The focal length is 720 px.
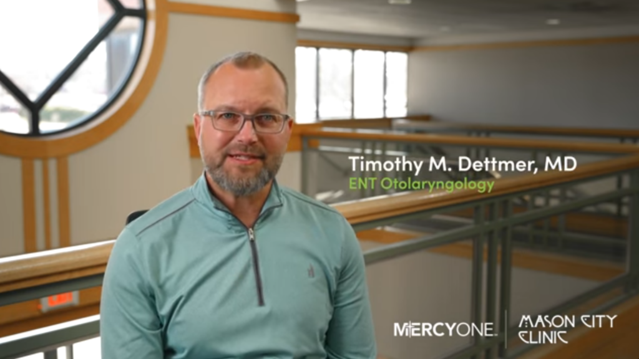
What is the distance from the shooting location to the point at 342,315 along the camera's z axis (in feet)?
5.02

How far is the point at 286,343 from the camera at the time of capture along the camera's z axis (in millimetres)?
1377

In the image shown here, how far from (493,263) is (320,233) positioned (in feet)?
5.86

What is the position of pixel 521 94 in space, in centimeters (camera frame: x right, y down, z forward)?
(342, -144, 1218)

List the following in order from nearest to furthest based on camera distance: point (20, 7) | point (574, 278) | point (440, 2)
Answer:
point (574, 278)
point (20, 7)
point (440, 2)

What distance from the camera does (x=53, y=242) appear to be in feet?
15.3

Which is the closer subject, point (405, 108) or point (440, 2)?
point (440, 2)

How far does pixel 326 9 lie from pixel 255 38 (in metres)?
3.00

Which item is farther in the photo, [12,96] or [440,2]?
[440,2]

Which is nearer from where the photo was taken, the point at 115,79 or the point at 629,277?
the point at 629,277

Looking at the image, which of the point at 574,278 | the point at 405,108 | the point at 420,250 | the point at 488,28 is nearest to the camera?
the point at 420,250

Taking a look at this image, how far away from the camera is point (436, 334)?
10.3 feet

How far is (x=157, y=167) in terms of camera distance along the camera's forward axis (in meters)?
5.14

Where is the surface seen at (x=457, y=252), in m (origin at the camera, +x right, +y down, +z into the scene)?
(0.59, 0.31, 3.07)

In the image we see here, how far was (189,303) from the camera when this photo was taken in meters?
1.34

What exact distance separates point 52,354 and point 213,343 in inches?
15.4

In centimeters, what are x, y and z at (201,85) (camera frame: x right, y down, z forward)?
(-23, -19, 142)

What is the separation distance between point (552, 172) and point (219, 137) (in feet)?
7.90

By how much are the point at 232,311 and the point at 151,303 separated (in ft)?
0.49

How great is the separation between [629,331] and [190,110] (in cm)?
327

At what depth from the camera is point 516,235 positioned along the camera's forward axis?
3643 mm

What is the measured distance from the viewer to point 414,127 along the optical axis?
9375 mm

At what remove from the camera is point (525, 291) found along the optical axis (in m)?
3.60
